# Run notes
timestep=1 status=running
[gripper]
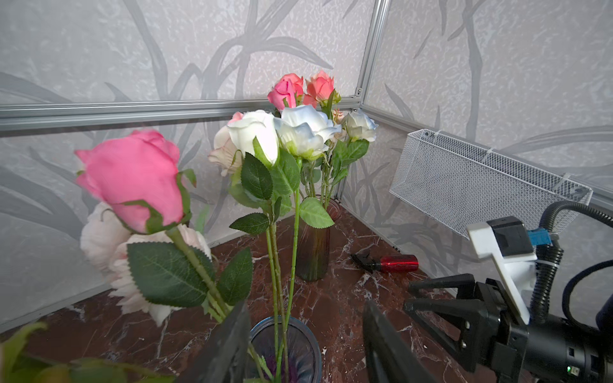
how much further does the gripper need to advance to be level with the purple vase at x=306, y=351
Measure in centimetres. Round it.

Approximately 10 centimeters.

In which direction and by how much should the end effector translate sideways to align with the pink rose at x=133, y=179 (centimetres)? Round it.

9 centimeters left.

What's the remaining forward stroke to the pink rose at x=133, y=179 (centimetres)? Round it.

Approximately 5 centimeters.

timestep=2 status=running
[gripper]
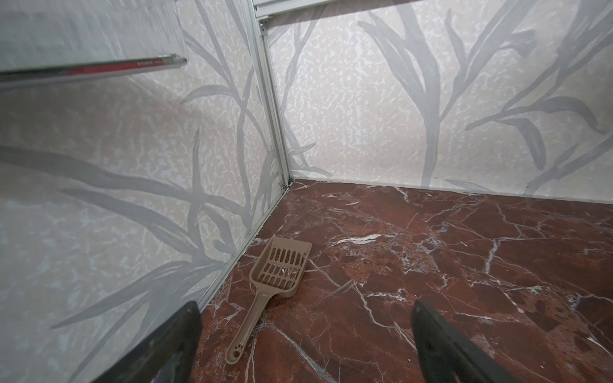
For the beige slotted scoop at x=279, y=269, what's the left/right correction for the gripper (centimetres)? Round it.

4 centimeters left.

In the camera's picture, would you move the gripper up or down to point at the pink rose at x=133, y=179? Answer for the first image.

Up.

